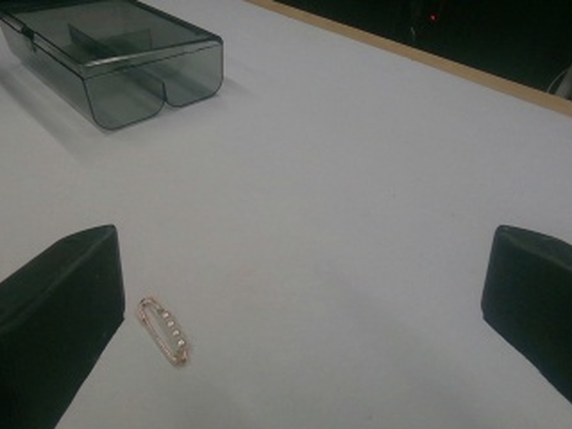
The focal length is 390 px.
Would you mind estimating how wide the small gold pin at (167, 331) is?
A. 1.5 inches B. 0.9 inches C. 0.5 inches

C.

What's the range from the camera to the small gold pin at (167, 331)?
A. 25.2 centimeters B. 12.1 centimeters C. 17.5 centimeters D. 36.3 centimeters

C.

